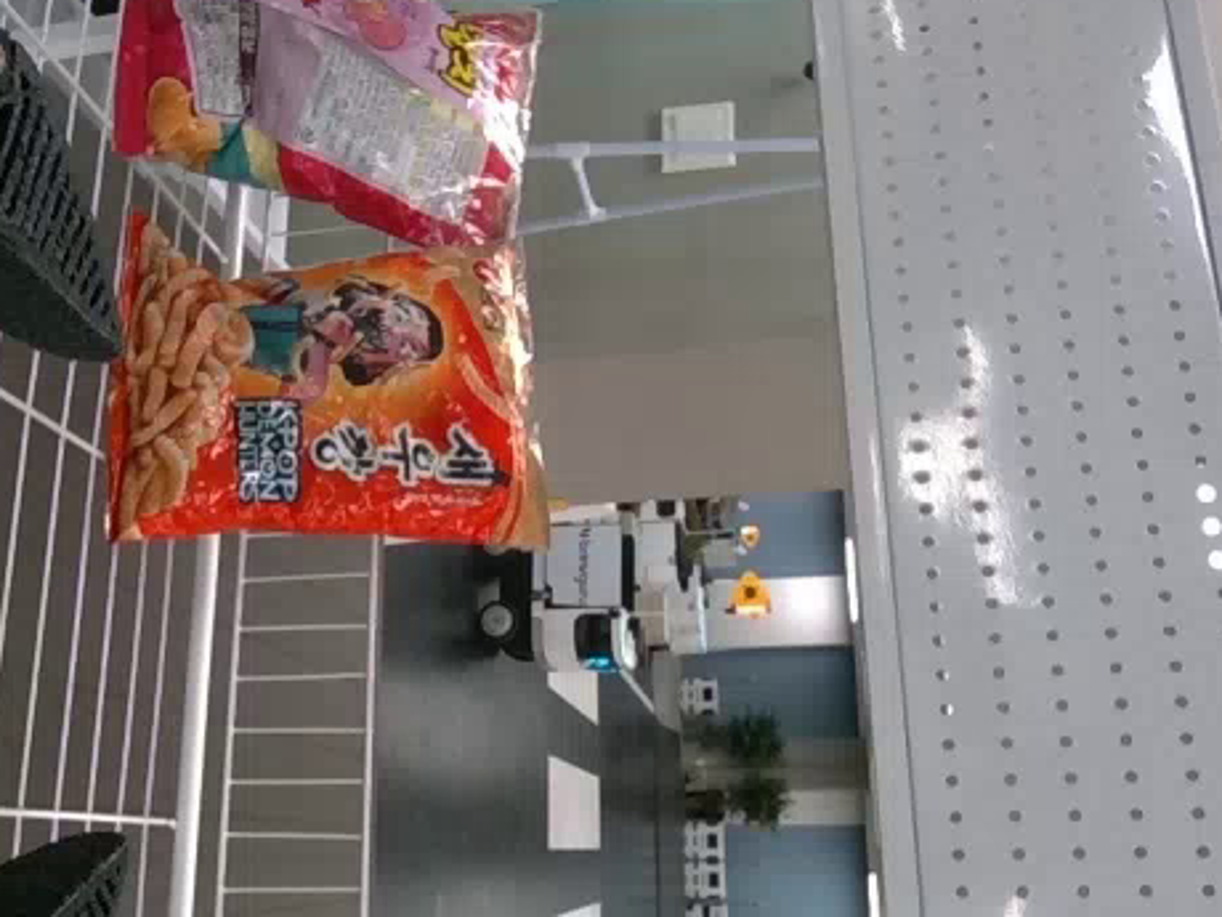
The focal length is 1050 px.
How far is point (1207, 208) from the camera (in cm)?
51.0
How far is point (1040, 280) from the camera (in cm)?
51.6
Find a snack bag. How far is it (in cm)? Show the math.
Pixel: (346, 397)
Opposite edges: (113, 375), (530, 384)
Size in pixels = sqrt((530 - 113)^2 + (384 - 375)^2) = 417 px
Real size ≈ 20.4 cm
Distance = focal length * real size / size in pixels = 1050 * 20.4 / 417 = 51.4 cm
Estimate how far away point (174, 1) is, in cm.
50.4
